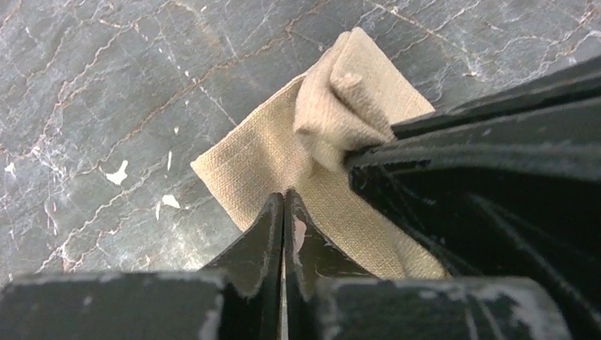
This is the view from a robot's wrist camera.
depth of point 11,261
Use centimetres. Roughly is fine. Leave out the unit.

16

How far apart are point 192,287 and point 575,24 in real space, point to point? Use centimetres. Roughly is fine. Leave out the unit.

20

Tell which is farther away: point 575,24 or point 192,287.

point 575,24

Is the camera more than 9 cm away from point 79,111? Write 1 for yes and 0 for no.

1

